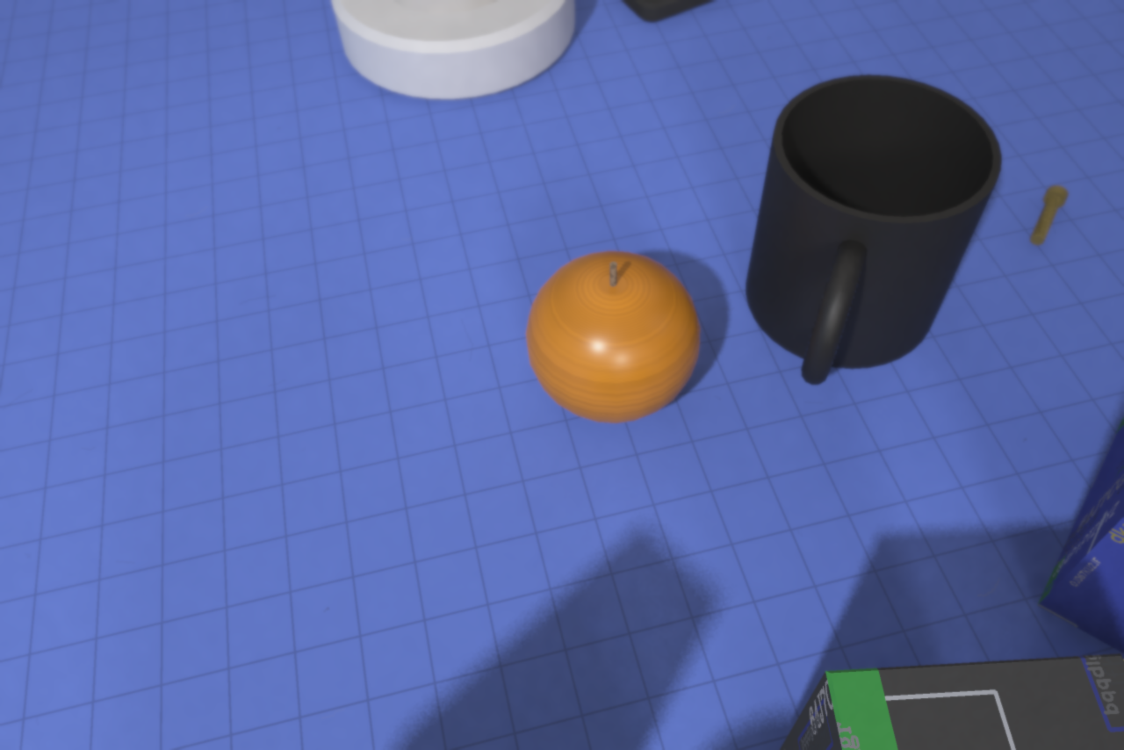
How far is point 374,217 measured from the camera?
1.432ft

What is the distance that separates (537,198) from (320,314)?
0.115 m

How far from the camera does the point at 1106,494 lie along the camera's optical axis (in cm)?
30.3

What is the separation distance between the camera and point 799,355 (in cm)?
37.9

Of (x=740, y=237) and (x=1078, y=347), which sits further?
(x=740, y=237)

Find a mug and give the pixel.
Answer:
[875,171]

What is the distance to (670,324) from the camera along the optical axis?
326 mm

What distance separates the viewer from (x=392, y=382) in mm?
380

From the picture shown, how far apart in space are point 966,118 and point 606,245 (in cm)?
15.4

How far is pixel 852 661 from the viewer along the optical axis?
307 mm

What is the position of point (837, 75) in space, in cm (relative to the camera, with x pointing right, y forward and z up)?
(14.3, 48.5, 15.6)

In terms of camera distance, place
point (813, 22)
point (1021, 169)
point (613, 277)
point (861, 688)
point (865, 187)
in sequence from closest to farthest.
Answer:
point (861, 688)
point (613, 277)
point (865, 187)
point (1021, 169)
point (813, 22)

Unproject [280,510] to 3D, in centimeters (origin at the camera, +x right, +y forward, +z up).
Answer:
(-10.5, 34.8, -5.1)

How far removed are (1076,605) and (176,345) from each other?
1.163ft

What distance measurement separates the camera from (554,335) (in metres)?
0.328

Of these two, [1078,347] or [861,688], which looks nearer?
[861,688]

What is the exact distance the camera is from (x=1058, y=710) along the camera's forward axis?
0.200 m
